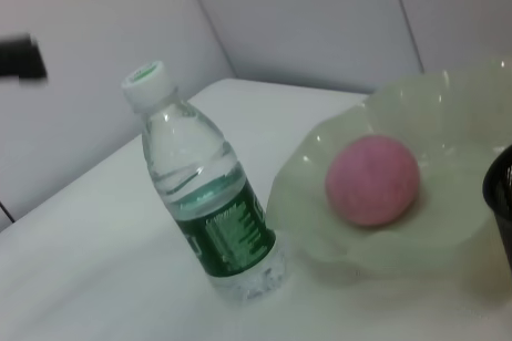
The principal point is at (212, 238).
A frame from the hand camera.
Query: Where in 3D space is the bottle, relative to the camera? Use the camera axes x right, y down, z forward and give the answer in cm.
Result: (-0.9, -4.0, 43.5)
